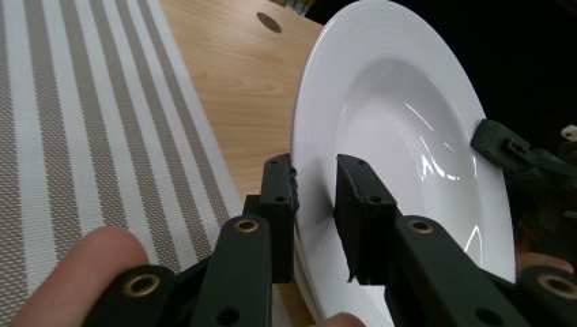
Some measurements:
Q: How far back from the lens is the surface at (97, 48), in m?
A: Approx. 0.232 m
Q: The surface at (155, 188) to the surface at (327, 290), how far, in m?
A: Approx. 0.142 m
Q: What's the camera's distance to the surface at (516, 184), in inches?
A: Approx. 9.3 in
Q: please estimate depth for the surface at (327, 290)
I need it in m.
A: Approx. 0.094 m
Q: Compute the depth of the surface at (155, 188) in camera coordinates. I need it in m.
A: Approx. 0.193 m
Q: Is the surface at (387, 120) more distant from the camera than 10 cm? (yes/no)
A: Yes
